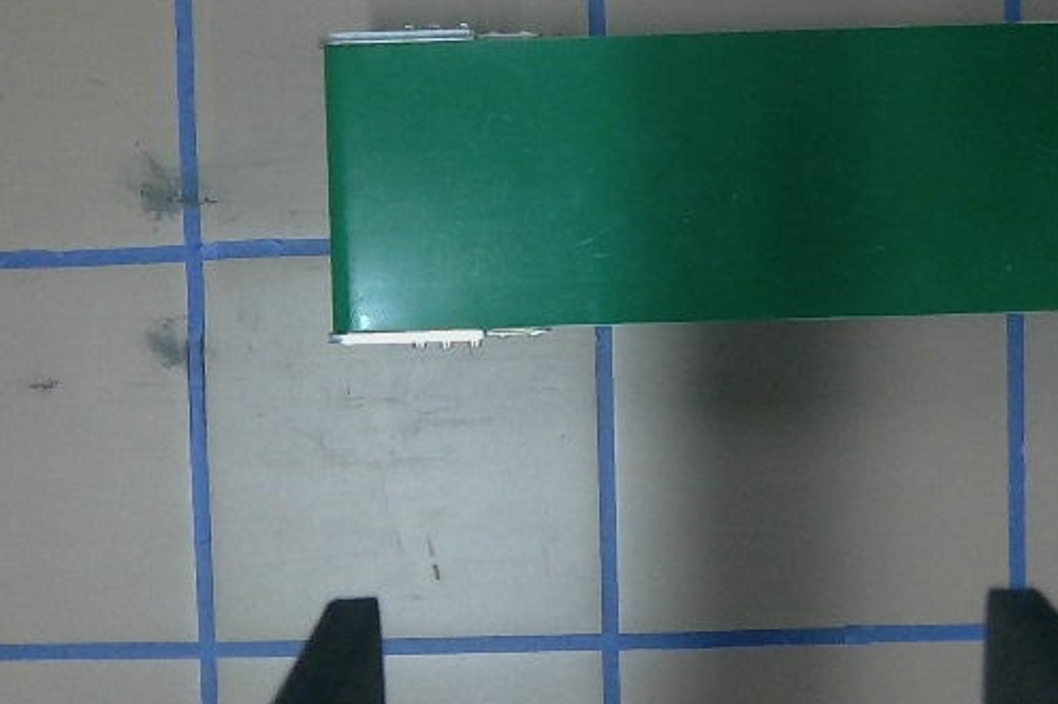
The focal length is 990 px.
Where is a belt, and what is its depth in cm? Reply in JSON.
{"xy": [764, 171], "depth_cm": 51.3}
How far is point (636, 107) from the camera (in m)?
0.51
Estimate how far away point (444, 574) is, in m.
0.59
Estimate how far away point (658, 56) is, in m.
0.51
